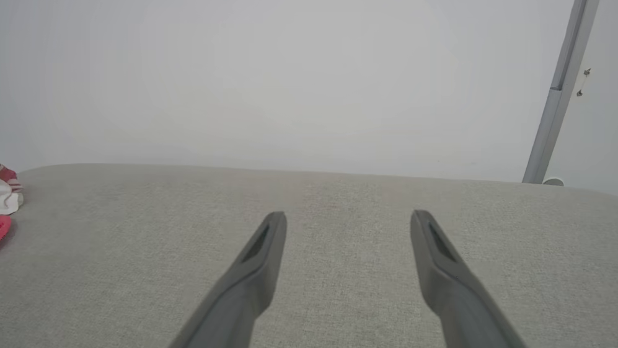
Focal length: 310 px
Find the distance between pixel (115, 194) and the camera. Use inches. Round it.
Maybe 18 inches.
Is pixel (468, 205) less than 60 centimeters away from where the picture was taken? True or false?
true
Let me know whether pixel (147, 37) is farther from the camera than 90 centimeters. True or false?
false
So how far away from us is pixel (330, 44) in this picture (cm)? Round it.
The camera is 53 centimeters from pixel (330, 44).
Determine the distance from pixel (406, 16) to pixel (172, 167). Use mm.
Straight line: 463 millimeters.
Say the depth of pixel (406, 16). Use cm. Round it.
Pixel (406, 16) sits about 48 centimeters away.
